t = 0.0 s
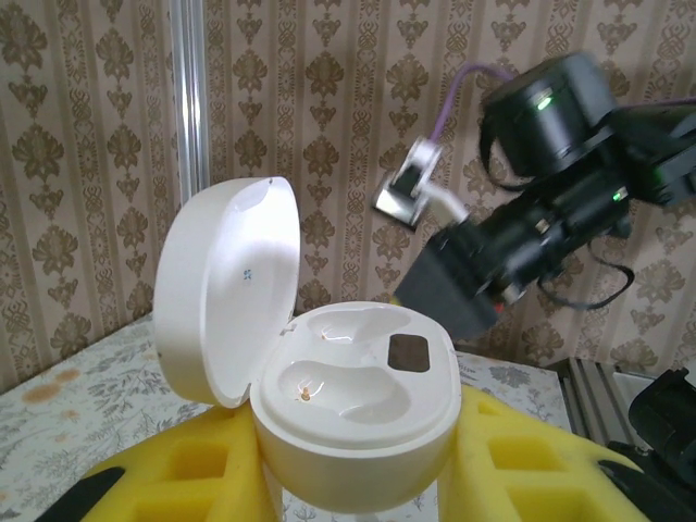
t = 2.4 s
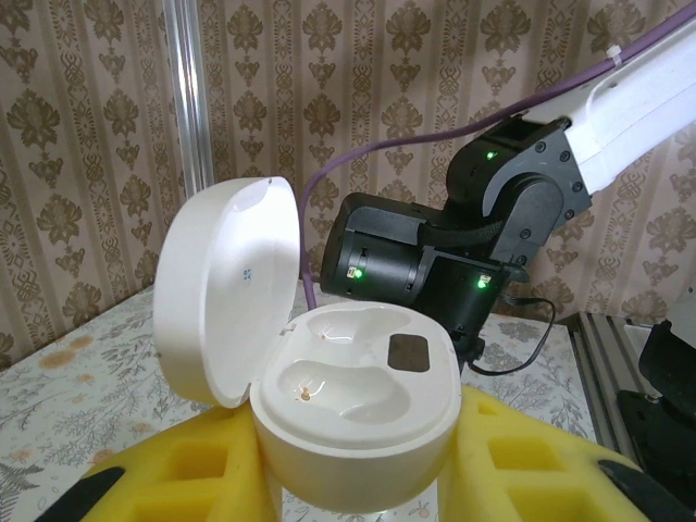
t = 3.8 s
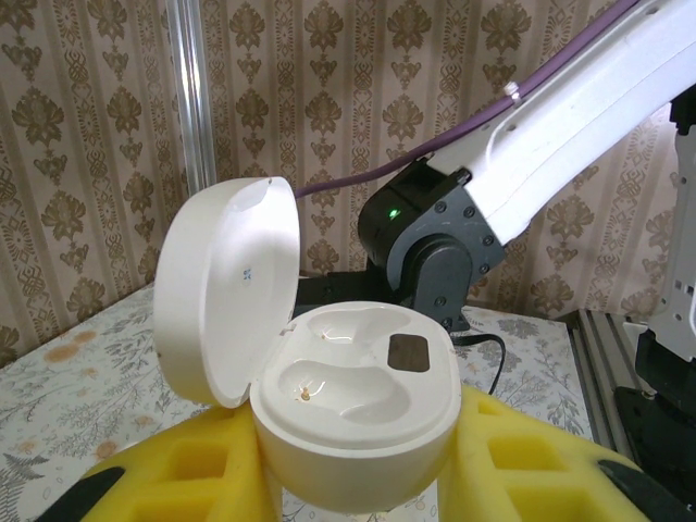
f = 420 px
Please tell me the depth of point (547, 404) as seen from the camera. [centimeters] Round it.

approximately 50 cm

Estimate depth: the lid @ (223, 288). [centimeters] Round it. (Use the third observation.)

approximately 8 cm

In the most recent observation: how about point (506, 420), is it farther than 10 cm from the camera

no

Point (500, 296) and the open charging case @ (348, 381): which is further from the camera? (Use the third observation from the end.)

point (500, 296)

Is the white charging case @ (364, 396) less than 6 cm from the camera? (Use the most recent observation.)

no

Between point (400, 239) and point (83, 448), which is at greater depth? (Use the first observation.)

point (400, 239)

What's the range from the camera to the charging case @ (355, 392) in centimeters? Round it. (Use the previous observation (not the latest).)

approximately 8 cm

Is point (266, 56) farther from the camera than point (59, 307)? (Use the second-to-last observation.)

yes

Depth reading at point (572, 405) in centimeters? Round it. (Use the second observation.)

approximately 50 cm

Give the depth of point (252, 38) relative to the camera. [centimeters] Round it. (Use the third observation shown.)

approximately 73 cm

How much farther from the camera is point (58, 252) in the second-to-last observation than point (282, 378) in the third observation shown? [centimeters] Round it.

52 cm

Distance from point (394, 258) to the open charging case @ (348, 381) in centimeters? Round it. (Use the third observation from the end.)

approximately 69 cm

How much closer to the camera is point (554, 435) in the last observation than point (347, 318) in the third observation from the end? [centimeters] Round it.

3 cm

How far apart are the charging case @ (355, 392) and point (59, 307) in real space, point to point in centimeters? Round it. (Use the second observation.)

approximately 69 cm

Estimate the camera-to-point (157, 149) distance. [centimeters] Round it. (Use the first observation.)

approximately 75 cm

